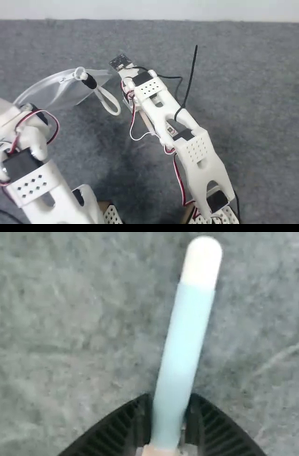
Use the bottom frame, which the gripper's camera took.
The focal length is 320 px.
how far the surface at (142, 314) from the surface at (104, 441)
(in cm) 4.6
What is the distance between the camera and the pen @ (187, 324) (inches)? 4.6
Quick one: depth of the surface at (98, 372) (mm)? 127
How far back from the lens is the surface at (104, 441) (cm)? 10.5
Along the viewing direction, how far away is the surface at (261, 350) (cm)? 11.9
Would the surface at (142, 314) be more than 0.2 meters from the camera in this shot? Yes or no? No.
